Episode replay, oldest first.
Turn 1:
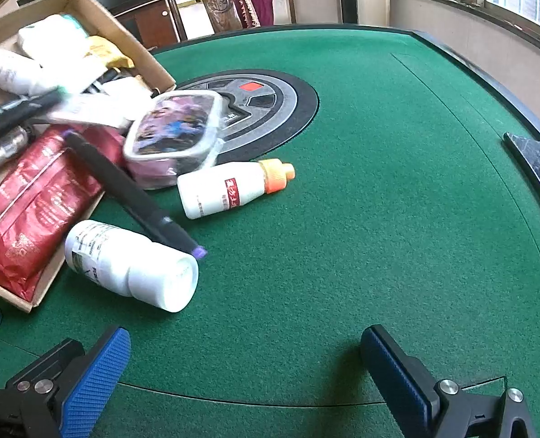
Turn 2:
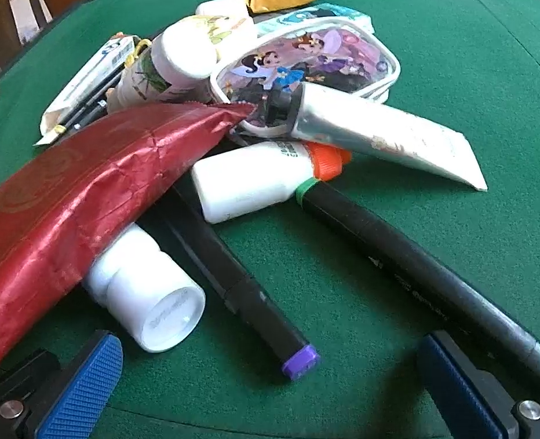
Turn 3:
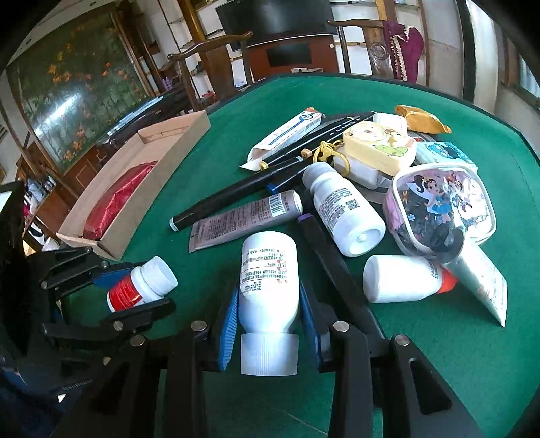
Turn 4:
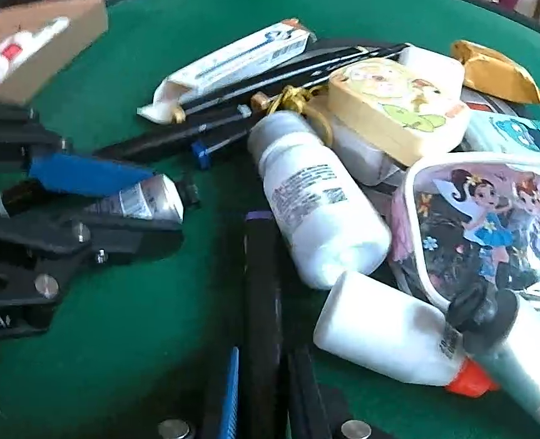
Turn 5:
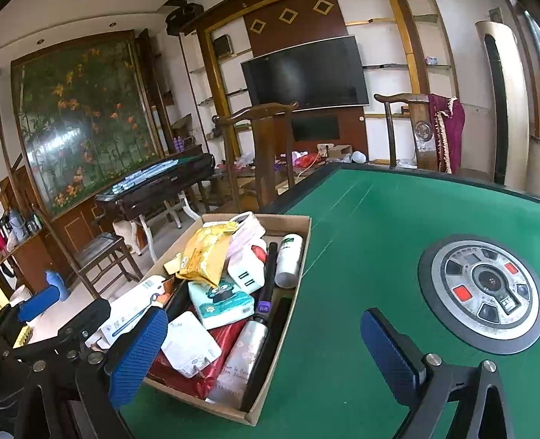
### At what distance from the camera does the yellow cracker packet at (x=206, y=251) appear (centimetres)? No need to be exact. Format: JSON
{"answer_cm": 24}

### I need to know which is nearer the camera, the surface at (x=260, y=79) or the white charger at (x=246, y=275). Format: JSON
{"answer": "white charger at (x=246, y=275)"}

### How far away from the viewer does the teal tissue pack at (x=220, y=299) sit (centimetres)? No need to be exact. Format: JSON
{"answer_cm": 22}

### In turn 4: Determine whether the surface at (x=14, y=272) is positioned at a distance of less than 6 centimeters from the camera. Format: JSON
{"answer": false}

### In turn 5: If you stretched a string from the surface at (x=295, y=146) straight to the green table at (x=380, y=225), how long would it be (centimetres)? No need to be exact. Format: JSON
{"answer_cm": 226}

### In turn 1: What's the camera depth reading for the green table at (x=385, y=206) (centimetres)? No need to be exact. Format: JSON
{"answer_cm": 17}

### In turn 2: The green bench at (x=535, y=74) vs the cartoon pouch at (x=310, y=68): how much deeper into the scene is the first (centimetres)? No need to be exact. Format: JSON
{"answer_cm": 3}

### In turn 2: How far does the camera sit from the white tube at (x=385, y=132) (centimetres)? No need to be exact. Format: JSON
{"answer_cm": 15}

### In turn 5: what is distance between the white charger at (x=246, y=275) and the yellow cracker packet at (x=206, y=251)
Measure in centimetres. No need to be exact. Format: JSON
{"answer_cm": 5}

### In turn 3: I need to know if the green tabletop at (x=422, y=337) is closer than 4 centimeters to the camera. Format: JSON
{"answer": false}

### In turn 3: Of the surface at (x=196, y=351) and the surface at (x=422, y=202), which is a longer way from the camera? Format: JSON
{"answer": "surface at (x=422, y=202)"}

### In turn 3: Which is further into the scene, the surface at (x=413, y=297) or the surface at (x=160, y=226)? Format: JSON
{"answer": "surface at (x=160, y=226)"}

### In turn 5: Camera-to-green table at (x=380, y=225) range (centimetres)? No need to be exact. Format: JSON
{"answer_cm": 37}

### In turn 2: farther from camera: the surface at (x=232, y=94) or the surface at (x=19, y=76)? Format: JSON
{"answer": "surface at (x=19, y=76)"}

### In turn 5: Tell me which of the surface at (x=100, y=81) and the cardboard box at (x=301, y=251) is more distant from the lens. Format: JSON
{"answer": "surface at (x=100, y=81)"}

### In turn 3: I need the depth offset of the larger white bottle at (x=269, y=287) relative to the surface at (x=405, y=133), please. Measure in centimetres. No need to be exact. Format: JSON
{"answer_cm": -6}

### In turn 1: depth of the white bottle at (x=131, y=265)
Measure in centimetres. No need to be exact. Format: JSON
{"answer_cm": 12}

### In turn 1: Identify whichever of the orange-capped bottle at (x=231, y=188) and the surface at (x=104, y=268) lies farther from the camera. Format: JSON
{"answer": "orange-capped bottle at (x=231, y=188)"}

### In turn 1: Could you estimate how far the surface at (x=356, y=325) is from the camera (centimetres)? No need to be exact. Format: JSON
{"answer_cm": 12}

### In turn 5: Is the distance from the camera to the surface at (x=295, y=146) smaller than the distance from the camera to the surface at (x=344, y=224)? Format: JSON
{"answer": false}

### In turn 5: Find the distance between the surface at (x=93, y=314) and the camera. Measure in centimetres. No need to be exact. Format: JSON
{"answer_cm": 12}

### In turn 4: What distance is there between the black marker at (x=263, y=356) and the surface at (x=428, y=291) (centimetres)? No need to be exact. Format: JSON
{"answer_cm": 6}

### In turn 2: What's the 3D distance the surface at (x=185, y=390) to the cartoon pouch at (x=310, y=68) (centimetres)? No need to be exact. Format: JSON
{"answer_cm": 16}

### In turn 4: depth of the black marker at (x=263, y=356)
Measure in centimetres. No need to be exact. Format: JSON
{"answer_cm": 11}

